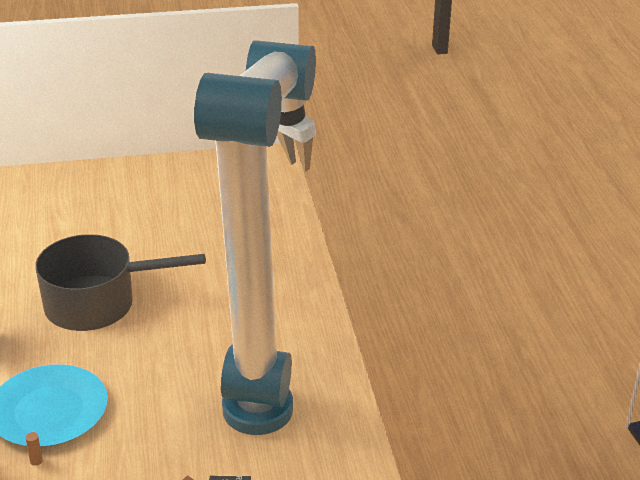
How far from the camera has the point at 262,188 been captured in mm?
1901

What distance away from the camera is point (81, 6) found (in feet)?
17.857

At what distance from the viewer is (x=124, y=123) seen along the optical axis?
301.1 centimetres

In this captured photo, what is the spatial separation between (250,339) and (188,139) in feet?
3.559

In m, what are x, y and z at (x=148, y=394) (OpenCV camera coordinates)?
(-0.344, 0.310, 2.323)

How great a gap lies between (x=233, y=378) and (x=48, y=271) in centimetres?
60.4

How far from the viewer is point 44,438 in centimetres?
220.5

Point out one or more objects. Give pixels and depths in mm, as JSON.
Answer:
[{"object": "plate", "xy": [51, 404], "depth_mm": 2291}, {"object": "cylinder", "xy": [34, 448], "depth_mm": 2138}]

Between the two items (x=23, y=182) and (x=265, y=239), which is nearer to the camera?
(x=265, y=239)

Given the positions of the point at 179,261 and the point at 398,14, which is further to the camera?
the point at 398,14

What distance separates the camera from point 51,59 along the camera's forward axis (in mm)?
2873

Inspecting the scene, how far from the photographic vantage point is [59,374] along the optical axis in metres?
2.349

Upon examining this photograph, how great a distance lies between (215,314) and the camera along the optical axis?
2531mm

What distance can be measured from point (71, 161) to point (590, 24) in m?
3.076

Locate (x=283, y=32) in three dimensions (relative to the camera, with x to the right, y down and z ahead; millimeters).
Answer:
(-93, -527, 2943)

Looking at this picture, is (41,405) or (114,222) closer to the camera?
(41,405)

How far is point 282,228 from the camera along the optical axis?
280.1 centimetres

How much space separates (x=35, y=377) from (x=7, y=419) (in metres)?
0.121
